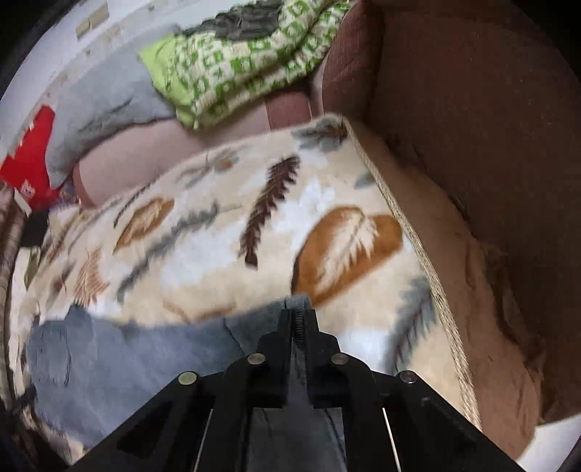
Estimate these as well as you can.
Seen from the camera, point [478, 230] lies at a depth of 222 mm.
In camera coordinates, point [367, 287] has a depth of 214 mm.
The straight-line distance between point [367, 287] and point [453, 234] is 146 mm.
Point [303, 118] has a depth from the camera of 476 mm.
Between point [132, 216] and point [267, 219], the more distant from the lens is point [132, 216].
Between point [140, 378] and point [453, 234], the lens is nearest to point [140, 378].
